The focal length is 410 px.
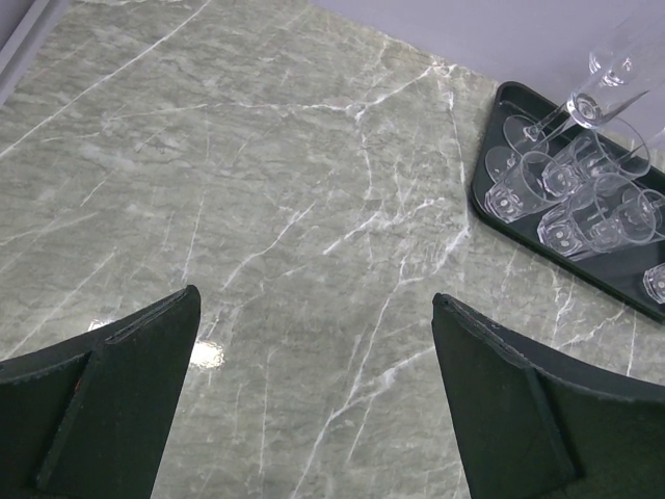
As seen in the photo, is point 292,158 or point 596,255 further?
point 596,255

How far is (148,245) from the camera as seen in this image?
35.0 cm

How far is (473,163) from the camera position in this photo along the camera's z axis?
0.51 m

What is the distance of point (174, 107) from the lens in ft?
1.33

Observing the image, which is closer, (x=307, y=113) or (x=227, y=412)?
(x=227, y=412)

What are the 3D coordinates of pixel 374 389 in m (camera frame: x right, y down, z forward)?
(0.039, 0.124, 0.367)

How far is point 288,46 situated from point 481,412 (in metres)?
0.48

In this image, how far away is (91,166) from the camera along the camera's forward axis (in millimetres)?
359

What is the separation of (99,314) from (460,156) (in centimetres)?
42.7

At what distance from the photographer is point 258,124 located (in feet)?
1.41

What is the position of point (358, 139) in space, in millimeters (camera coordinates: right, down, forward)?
(32, -128, 465)

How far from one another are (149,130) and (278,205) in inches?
5.63

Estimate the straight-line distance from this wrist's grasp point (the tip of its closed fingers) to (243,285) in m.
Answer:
0.23

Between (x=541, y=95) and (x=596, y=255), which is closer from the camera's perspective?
(x=596, y=255)

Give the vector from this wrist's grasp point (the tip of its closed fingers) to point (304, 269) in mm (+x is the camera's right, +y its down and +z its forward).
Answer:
(-19, -1, 238)

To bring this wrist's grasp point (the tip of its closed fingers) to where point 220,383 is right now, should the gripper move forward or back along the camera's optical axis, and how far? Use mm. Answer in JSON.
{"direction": "forward", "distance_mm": 181}

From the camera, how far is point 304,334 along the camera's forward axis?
0.36 meters

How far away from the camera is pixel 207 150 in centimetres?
40.0

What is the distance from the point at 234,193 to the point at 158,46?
0.19 meters

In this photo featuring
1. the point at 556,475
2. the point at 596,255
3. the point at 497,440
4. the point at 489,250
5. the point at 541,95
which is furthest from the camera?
the point at 541,95

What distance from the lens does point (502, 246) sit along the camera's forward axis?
47.4 cm

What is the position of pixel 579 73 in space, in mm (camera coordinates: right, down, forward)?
(344, -248, 557)

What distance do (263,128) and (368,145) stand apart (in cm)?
12.0

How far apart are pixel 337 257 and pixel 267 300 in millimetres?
83

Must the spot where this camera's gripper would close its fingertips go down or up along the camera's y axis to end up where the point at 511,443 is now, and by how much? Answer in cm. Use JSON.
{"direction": "down", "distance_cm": 2.2}

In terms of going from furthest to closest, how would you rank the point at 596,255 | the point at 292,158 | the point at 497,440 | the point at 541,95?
the point at 541,95
the point at 596,255
the point at 292,158
the point at 497,440

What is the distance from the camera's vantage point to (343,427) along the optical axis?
1.137 feet
